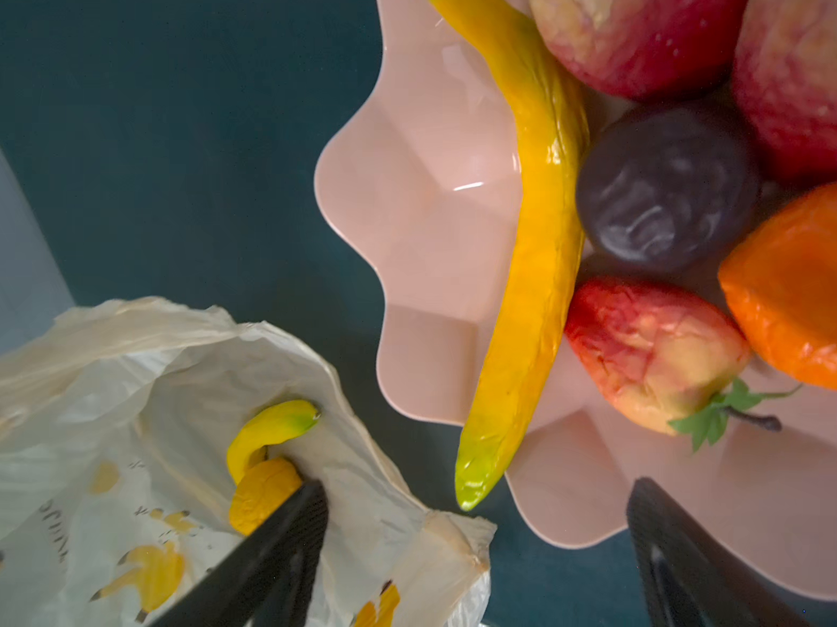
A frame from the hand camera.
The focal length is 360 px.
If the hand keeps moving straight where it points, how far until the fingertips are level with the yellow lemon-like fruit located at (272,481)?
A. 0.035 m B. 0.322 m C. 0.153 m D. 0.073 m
C. 0.153 m

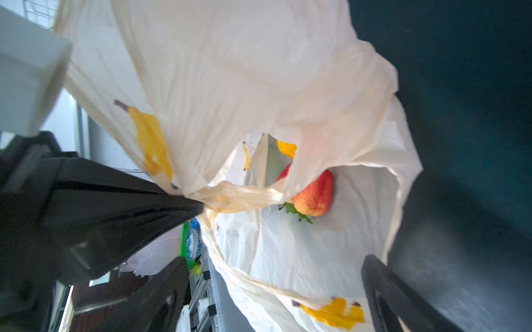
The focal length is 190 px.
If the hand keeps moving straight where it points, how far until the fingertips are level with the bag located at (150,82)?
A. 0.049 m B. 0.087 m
A. 0.049 m

